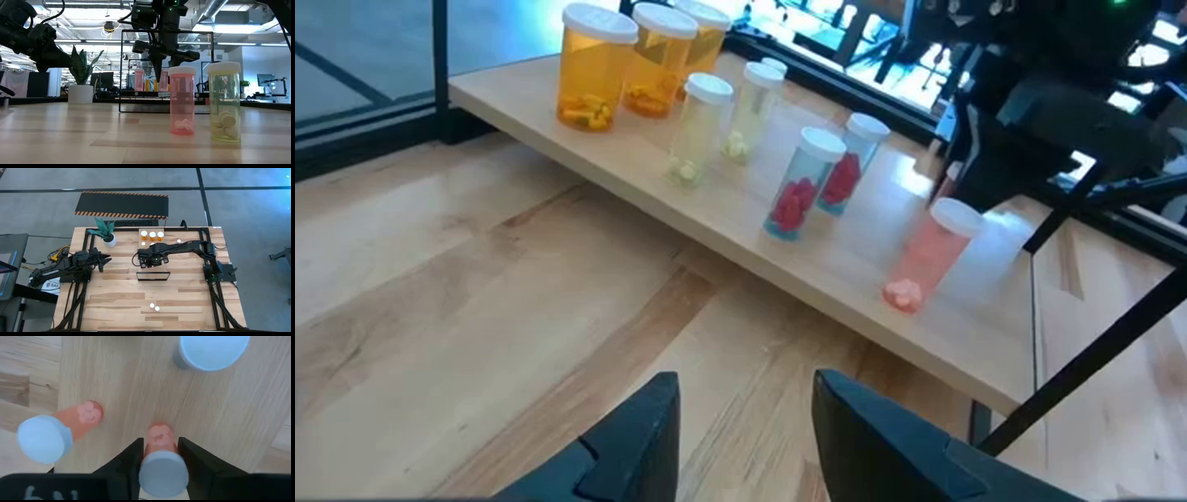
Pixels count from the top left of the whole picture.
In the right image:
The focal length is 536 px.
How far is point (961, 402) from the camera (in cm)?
31.9
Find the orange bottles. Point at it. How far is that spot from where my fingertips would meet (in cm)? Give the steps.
Where the fingertips would meet: at (747, 395), depth ≈ 11.0 cm
Orange bottles: at (618, 68), depth ≈ 32.5 cm
Ahead = object depth − fingertip depth = 32.5 − 11.0 = 21.5 cm
Right of the fingertips ≈ -5.8 cm
Down from the fingertips ≈ -16.1 cm
Straight-line distance = √(ahead² + right² + down²) = √(21.5² + (-5.8)² + (-16.1)²) = 27.5 cm
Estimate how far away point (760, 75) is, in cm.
35.5
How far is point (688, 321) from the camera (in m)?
0.30
